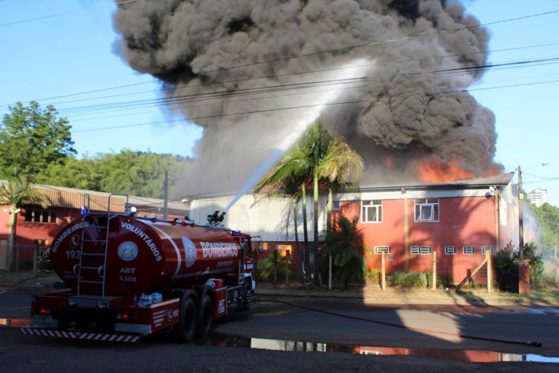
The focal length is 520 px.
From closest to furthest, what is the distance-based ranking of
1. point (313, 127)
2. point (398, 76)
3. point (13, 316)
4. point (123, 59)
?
point (13, 316) → point (313, 127) → point (398, 76) → point (123, 59)

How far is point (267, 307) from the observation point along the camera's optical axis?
54.9ft

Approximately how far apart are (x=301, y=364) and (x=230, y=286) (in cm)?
621

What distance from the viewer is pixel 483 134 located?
114ft

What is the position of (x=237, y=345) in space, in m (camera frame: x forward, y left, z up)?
(10.23, 0.83, -3.11)

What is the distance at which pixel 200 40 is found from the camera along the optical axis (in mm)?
33312

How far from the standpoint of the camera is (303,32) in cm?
3328

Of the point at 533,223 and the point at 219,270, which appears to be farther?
the point at 533,223

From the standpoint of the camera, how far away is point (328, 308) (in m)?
16.8

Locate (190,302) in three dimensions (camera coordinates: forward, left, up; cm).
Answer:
(1061, 181, -234)

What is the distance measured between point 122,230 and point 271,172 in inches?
507

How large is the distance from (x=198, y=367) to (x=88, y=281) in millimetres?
3295

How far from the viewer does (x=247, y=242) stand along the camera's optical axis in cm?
1577

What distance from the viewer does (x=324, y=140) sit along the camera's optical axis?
22.1 meters

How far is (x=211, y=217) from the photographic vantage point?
577 inches

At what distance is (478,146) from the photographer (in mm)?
33000

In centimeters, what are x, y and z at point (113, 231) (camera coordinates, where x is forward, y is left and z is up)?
(983, 313, -85)

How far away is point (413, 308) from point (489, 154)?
2414cm

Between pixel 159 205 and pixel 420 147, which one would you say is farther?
pixel 159 205

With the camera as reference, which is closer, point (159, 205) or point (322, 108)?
point (322, 108)

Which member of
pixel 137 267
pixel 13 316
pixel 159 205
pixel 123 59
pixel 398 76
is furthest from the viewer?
pixel 159 205

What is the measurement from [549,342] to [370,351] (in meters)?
4.04

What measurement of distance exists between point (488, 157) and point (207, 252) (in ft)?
96.9
